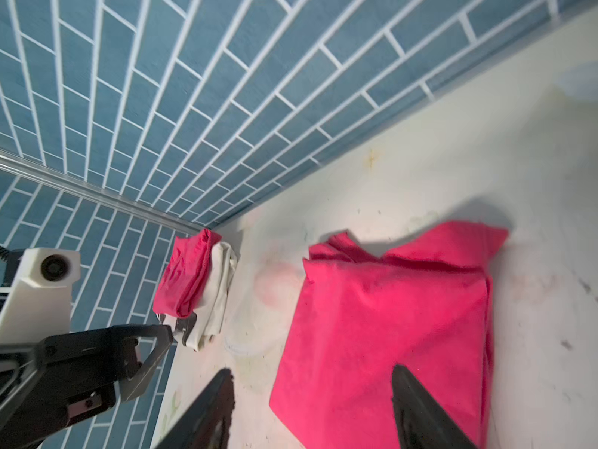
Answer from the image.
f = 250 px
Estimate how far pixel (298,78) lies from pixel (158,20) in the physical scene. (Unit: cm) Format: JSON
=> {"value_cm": 18}
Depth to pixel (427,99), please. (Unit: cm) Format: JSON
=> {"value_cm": 32}
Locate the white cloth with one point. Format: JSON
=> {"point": [217, 296]}
